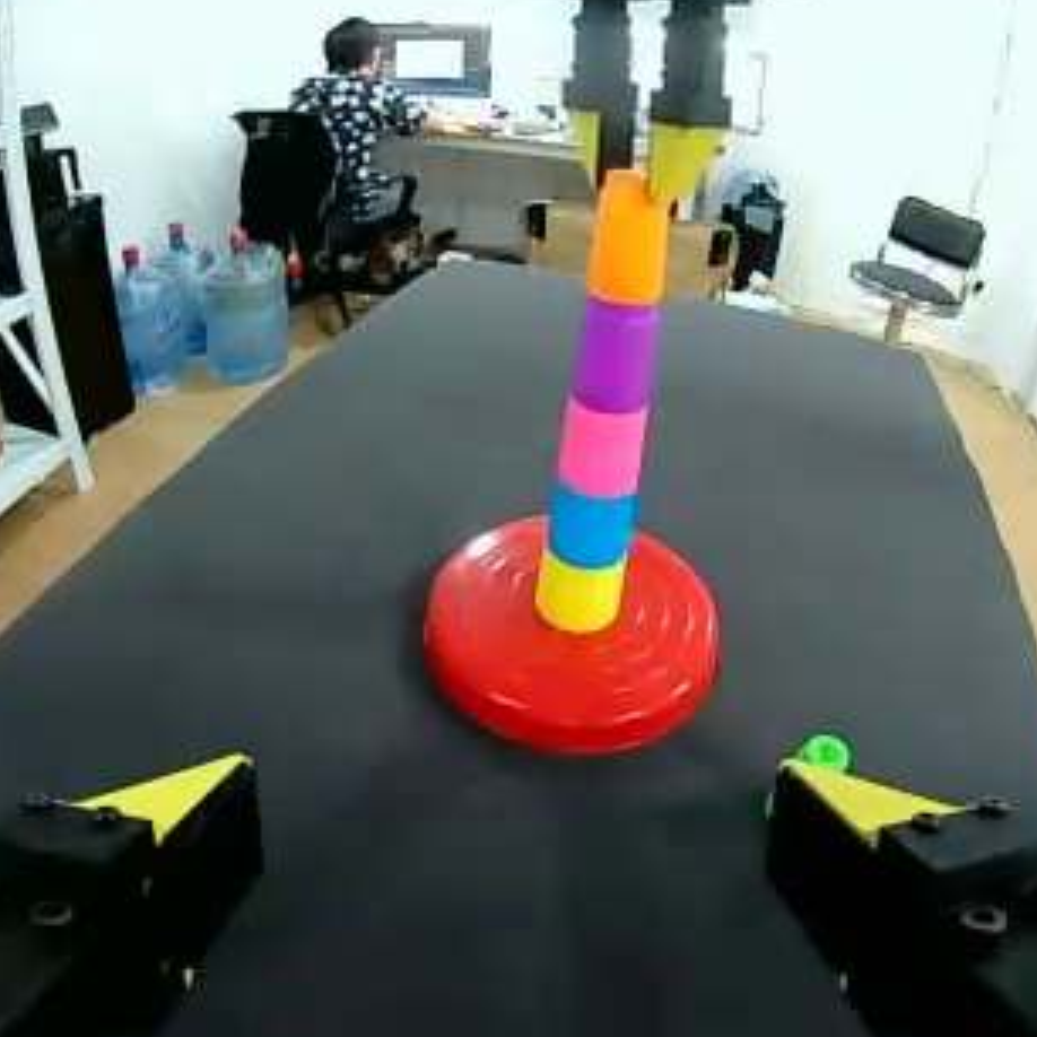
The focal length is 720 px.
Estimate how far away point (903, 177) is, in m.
2.34
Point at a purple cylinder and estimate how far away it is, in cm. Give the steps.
Position in the image: (618, 350)
Edge pixels: (607, 412), (625, 305)
Span in the image = √((625 − 607)² + (412 − 305)²) = 109 px
Actual span ≈ 4.9 cm
Distance from the camera = focal length × actual span / span in the image = 720 × 4.9 / 109 = 32.4 cm
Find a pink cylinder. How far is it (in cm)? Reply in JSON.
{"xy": [601, 445], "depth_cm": 32.9}
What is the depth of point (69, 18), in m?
1.40
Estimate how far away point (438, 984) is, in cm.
24.8
